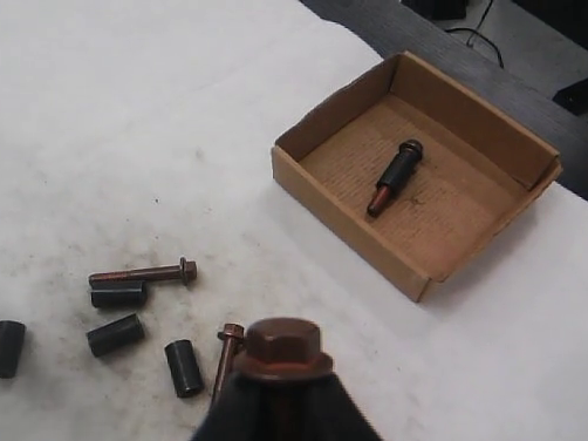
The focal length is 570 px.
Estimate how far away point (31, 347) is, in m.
0.385
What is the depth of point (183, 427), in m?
0.364
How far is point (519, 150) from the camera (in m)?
0.449
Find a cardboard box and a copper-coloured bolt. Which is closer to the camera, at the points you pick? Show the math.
Cardboard box: pixel (347, 223), depth ≈ 41.2 cm
Copper-coloured bolt: pixel (282, 350), depth ≈ 11.1 cm
Depths: 11.1 < 41.2
Answer: copper-coloured bolt
